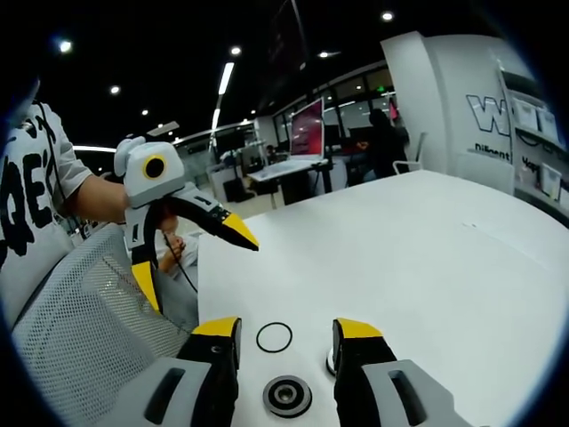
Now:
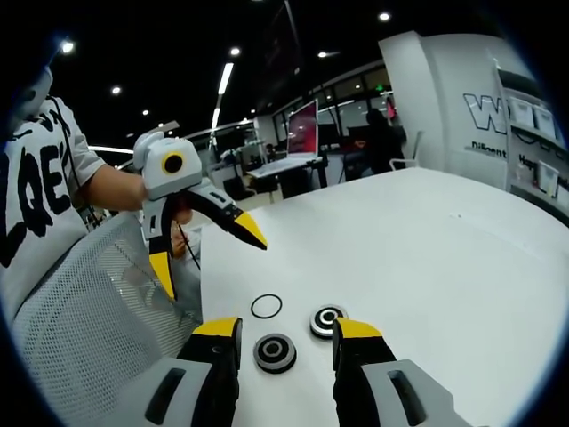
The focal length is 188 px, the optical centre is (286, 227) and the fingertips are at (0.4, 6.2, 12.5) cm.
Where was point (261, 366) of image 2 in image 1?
[273, 411]
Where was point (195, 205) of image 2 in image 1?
[180, 212]
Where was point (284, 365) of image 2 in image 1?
[298, 411]
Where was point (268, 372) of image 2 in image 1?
[281, 416]
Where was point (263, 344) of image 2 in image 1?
[274, 388]
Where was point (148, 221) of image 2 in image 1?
[131, 230]
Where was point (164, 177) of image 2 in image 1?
[146, 183]
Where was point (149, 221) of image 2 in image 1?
[132, 231]
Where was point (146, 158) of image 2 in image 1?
[127, 164]
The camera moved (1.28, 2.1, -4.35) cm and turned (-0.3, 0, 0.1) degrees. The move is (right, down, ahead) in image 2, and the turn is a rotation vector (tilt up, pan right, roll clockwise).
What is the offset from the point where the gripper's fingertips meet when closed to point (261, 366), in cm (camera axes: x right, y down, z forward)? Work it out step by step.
Same point in image 1: (273, 411)
Lens distortion: too large to triangulate
Estimated depth: about 14.5 cm
Right of the camera: about -2.4 cm
Down from the camera: about 13.4 cm
From the fingertips = (right, down, depth) - fingertips = (-2.4, 13.4, 14.5) - (0.4, 6.2, 12.5) = (-2.8, 7.2, 2.0) cm
If I closed now, would that point be between the fingertips? no
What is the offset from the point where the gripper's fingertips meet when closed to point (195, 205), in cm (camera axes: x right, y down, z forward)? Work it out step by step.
Same point in image 1: (180, 212)
Lens distortion: too large to triangulate
Estimated depth: about 22.5 cm
Right of the camera: about -12.0 cm
Down from the camera: about -2.8 cm
From the fingertips = (right, down, depth) - fingertips = (-12.0, -2.8, 22.5) - (0.4, 6.2, 12.5) = (-12.4, -9.0, 10.0) cm
If I closed now, would that point be between the fingertips? no
